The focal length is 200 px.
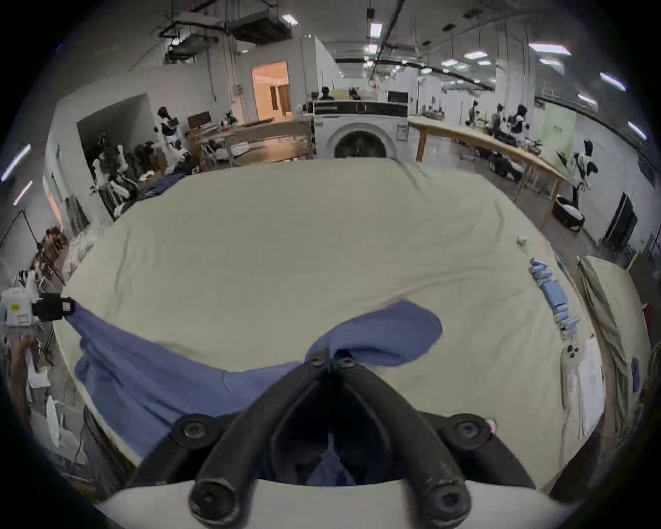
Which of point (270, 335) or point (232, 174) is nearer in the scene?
point (270, 335)

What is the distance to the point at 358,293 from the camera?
30.1cm

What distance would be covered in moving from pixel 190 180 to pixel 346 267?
3.437 ft

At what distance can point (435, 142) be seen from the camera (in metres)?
4.034

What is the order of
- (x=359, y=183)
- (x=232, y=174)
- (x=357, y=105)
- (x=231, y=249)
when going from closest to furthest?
1. (x=231, y=249)
2. (x=359, y=183)
3. (x=232, y=174)
4. (x=357, y=105)

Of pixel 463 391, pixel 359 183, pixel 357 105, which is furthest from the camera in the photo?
pixel 357 105

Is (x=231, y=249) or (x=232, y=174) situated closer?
(x=231, y=249)

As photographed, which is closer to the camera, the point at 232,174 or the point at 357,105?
the point at 232,174

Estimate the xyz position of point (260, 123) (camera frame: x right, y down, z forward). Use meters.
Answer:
(-0.520, -1.054, 1.159)

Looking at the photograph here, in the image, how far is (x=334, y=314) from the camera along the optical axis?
277 millimetres

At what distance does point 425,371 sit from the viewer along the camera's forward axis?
21.0cm

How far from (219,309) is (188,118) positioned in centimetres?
563.3

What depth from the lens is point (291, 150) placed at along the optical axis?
153.6 cm

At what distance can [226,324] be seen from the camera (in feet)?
0.878

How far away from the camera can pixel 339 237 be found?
395mm

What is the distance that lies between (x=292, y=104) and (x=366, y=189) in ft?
19.839

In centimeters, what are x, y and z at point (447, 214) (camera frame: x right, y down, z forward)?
(31.2, -13.5, 45.1)

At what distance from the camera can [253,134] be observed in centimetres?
118.5

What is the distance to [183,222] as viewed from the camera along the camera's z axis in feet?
1.629

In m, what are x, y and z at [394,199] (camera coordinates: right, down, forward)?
(0.175, -0.177, 0.499)

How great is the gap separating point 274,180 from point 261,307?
0.522 metres

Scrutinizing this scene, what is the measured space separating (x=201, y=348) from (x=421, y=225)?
0.495 m

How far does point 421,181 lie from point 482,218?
0.807ft
